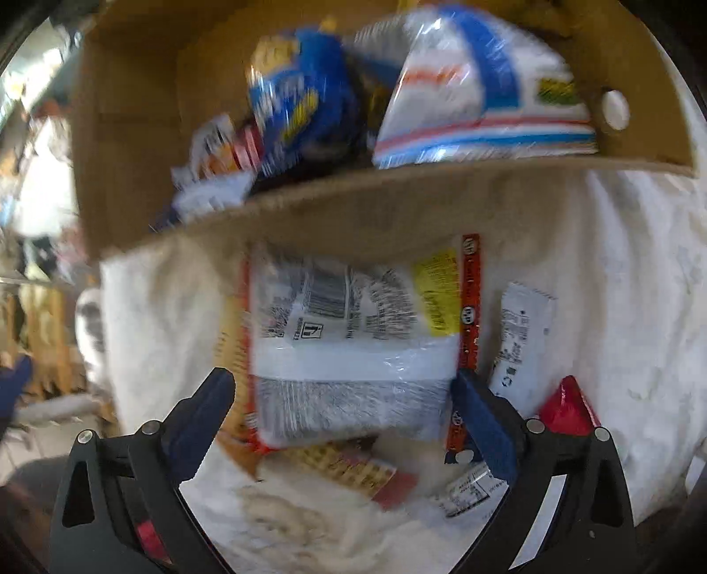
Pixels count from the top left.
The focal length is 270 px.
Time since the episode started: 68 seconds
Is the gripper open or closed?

The gripper is open.

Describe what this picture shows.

A black gripper with blue pads is positioned over several wrapped packets on a whitish cloth, with a cardboard box holding more packets nearby.

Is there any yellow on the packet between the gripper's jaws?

Yes, there is.

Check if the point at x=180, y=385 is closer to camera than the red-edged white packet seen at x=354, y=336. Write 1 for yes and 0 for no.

0

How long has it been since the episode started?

68 seconds

